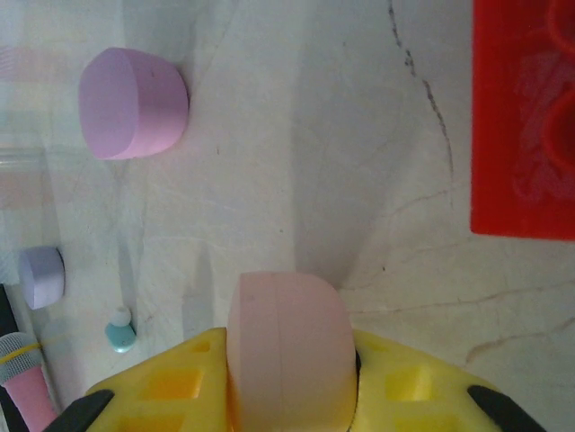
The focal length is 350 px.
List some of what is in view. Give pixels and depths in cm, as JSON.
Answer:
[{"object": "pink case", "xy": [286, 334], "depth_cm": 6.6}, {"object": "red brick", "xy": [521, 118], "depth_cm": 5.4}]

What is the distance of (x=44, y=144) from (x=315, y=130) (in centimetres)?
27.0

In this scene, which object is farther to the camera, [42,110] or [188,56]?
[42,110]

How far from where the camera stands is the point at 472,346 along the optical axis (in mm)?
86

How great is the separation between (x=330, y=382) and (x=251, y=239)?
74mm

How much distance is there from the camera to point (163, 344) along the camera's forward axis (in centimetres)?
20.0

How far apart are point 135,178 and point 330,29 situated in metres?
0.13

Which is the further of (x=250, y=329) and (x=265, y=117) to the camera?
(x=265, y=117)

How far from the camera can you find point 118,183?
202 millimetres

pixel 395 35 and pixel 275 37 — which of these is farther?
pixel 275 37

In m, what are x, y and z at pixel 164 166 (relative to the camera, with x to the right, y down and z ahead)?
(-0.055, -0.024, 0.165)

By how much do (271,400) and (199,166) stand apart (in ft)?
0.35

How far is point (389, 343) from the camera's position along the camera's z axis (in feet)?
0.27

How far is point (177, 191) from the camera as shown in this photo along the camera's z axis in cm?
16.2

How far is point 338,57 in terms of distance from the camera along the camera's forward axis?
0.10 metres

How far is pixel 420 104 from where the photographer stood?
8.4cm

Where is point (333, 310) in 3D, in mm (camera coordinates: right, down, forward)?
(10, 19, 73)

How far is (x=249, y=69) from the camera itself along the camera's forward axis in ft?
0.39
